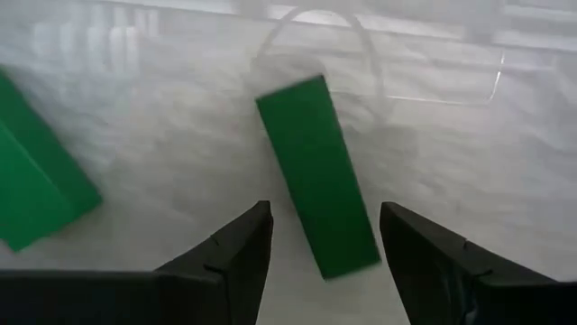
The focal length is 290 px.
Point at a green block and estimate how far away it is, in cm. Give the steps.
Pixel: (297, 111)
Endpoints: (289, 87), (354, 270)
Span in pixels = sqrt((354 - 289)^2 + (270 - 87)^2) = 194 px
Real span: about 7.4 cm
Distance = focal length * real span / span in pixels = 290 * 7.4 / 194 = 11.1 cm
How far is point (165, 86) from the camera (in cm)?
11.4
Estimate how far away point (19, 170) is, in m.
0.102
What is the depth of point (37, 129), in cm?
10.8
